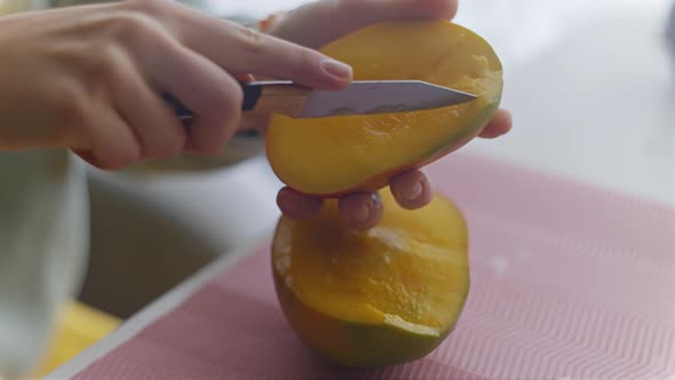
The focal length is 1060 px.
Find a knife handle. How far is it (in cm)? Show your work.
Location: (257, 101)
Opposite edges: (173, 108), (307, 97)
Span in pixels = sqrt((307 - 173)^2 + (108 - 97)^2) = 134 px
Physical span ≈ 6.5 cm
Distance from the camera = focal length * physical span / span in pixels = 1060 * 6.5 / 134 = 51.4 cm
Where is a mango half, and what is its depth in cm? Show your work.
Location: (390, 133)
Opposite edges: (280, 179), (489, 46)
Span in pixels = sqrt((489 - 280)^2 + (179 - 46)^2) = 248 px
Physical span ≈ 13.2 cm
Distance from the camera = focal length * physical span / span in pixels = 1060 * 13.2 / 248 = 56.4 cm
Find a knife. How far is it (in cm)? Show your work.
Location: (338, 99)
Opposite edges: (171, 103), (475, 96)
Span in pixels = sqrt((475 - 171)^2 + (103 - 96)^2) = 304 px
Physical span ≈ 15.1 cm
Distance from the camera = focal length * physical span / span in pixels = 1060 * 15.1 / 304 = 52.7 cm
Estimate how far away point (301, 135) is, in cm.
57.6
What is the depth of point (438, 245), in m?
0.608
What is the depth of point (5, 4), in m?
0.732
